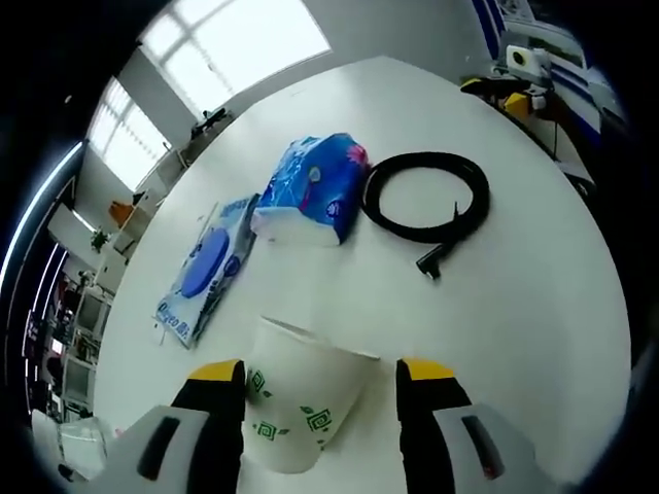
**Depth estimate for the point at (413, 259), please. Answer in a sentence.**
That's 168 mm.

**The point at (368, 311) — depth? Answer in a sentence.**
The point at (368, 311) sits about 162 mm away.

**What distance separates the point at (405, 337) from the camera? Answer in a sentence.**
I'd estimate 140 mm.

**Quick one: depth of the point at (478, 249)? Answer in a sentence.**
The point at (478, 249) sits about 149 mm away.

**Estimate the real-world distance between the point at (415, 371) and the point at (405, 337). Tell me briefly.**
Roughly 54 mm.

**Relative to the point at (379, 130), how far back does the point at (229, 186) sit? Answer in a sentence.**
The point at (229, 186) is 108 mm farther back.

